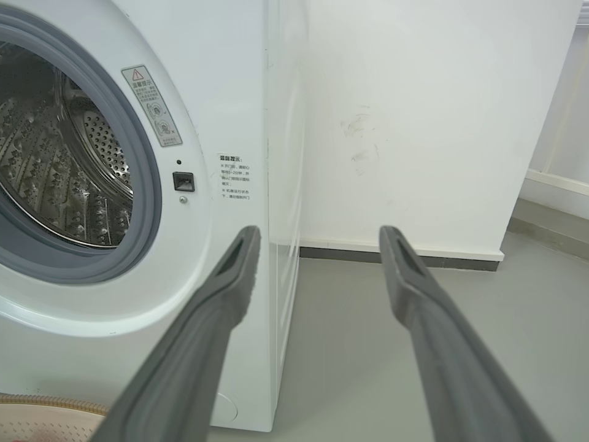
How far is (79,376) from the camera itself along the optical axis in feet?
1.712

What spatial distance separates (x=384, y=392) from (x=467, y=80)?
0.812 meters

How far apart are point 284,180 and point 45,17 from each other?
1.006 ft

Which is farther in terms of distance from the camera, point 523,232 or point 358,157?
point 523,232

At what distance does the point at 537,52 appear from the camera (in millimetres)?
724

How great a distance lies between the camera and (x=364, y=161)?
924 mm

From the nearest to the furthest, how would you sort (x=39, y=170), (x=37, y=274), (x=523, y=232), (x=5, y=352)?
1. (x=37, y=274)
2. (x=5, y=352)
3. (x=39, y=170)
4. (x=523, y=232)

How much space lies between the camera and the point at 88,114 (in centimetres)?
73.3

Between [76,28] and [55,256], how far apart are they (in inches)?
13.24

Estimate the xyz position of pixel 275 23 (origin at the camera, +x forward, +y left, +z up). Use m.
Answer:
(0.293, 0.019, 0.194)

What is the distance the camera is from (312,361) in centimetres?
70.6

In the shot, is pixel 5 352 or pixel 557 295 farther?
pixel 557 295

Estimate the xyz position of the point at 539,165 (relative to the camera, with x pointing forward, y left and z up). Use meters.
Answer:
(1.291, -1.121, 0.255)

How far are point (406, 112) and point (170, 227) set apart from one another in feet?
2.401

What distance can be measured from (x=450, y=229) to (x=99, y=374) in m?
0.980

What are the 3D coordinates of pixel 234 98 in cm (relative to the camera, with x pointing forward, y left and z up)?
(28.6, 5.6, 11.5)

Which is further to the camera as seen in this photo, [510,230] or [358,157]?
[510,230]

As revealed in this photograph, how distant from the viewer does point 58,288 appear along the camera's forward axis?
458mm

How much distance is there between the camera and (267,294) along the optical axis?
391 millimetres

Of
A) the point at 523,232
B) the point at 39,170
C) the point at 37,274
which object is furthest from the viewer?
the point at 523,232

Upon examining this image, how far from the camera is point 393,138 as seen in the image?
88.0cm

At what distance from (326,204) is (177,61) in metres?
0.762

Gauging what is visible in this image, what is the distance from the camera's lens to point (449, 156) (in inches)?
34.42
